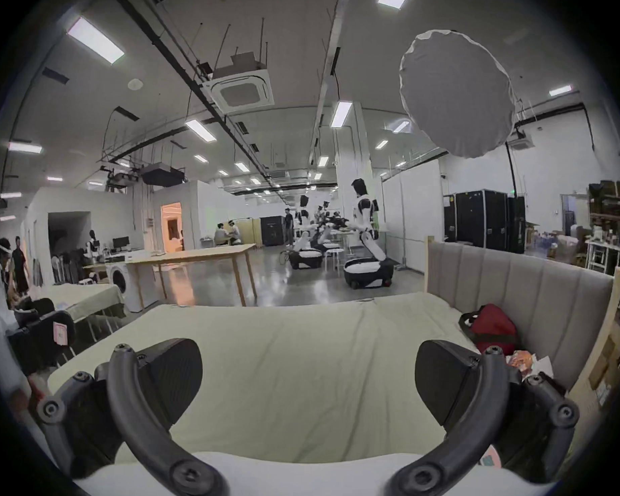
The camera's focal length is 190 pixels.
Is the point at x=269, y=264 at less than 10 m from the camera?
yes

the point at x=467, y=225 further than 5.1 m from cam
no

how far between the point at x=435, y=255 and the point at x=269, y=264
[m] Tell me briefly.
Close to 4.30 m.

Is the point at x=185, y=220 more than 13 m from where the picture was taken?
no

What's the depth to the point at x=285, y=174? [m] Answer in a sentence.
It's roughly 8.30 m from the lens.

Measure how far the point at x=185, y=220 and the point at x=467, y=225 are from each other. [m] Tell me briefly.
Estimated: 8.83 m.

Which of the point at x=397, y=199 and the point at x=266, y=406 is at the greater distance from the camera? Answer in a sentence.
That's the point at x=397, y=199.

